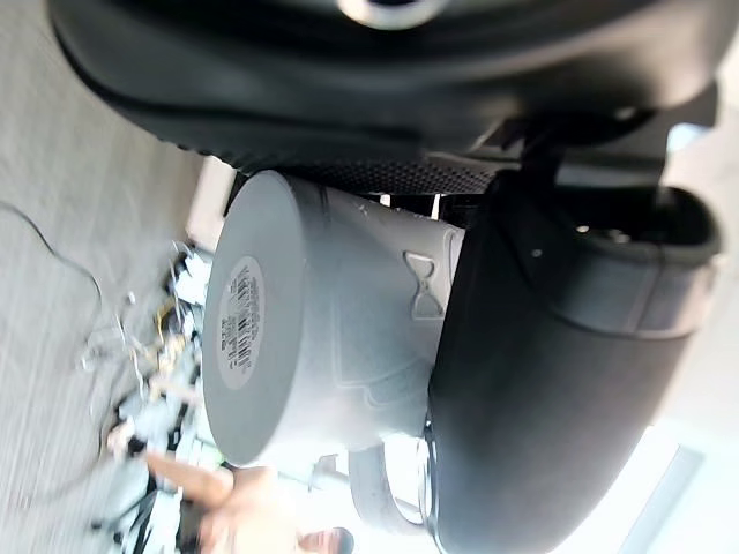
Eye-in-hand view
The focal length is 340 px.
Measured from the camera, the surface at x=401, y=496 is 8 centimeters away.
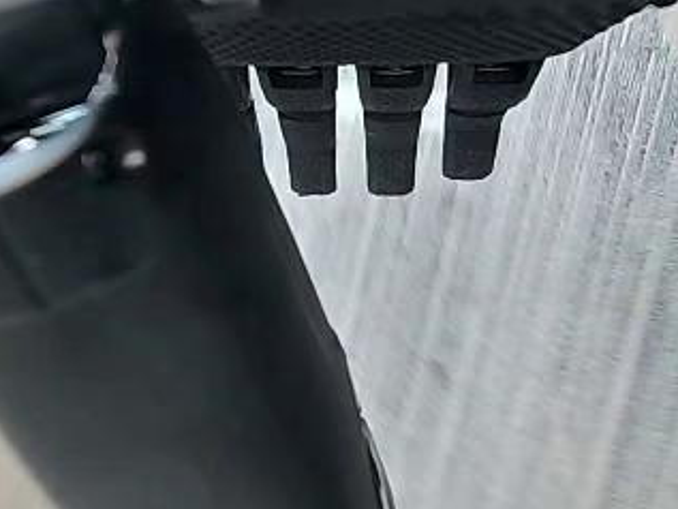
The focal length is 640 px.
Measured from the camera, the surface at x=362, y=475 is 8 centimeters away.
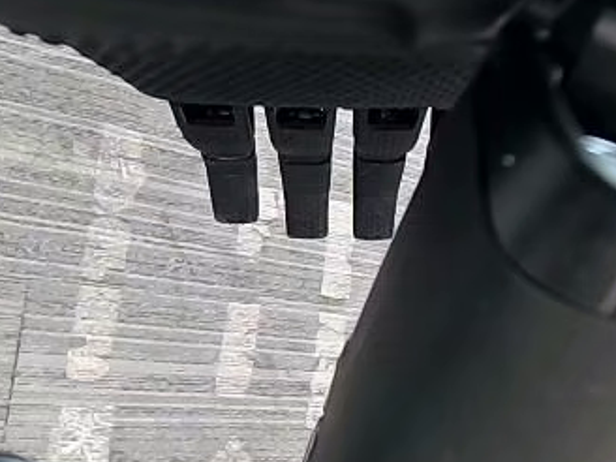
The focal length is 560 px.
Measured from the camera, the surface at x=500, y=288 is 5 centimeters away.
